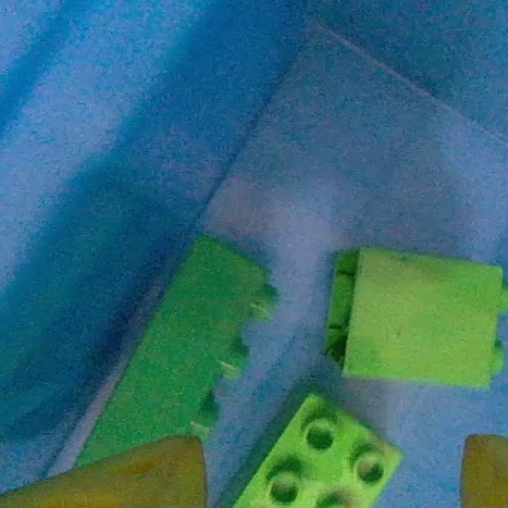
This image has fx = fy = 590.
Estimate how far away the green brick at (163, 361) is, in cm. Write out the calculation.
Actual size ≈ 1.9 cm
Opposite edges: (138, 348), (210, 386)
Size in the image = √((210 − 138)² + (386 − 348)²) = 81 px
Distance = focal length × actual size ÷ size in the image = 590 × 1.9 ÷ 81 = 13.8 cm
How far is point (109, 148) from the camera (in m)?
0.06
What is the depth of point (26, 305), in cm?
6.8
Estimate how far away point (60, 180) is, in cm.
6.1
